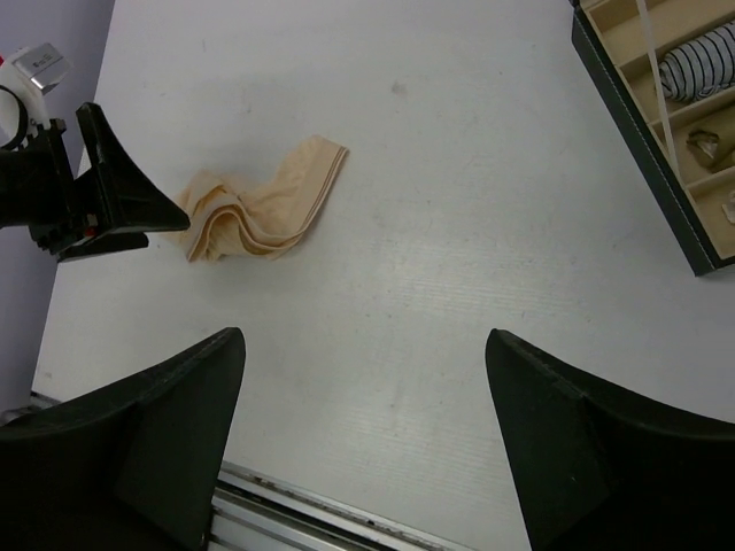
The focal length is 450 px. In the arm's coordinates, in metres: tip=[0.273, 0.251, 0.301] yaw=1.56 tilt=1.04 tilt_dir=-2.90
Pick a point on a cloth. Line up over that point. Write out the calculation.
Cloth: at (241, 217)
Going straight down, the gripper lands at: (486, 330)
Error right in the picture ≈ -0.242 m
Error up in the picture ≈ 0.117 m
Picture right, in the arm's axes = (cos(yaw), sin(yaw)) = (cos(1.56), sin(1.56)) = (0.011, 1.000)
Picture up, in the arm's axes = (-sin(yaw), cos(yaw)) = (-1.000, 0.011)
Move = error right × picture right + error up × picture up = -0.242 × (0.011, 1.000) + 0.117 × (-1.000, 0.011) = (-0.120, -0.241) m
Target = tip + move = (0.273, 0.251) + (-0.120, -0.241) = (0.153, 0.010) m
Length of the move = √((-0.120)² + (-0.241)²) = 0.269 m
Lined up before moving (within 0.02 m)? 0.269 ≥ 0.02, so no
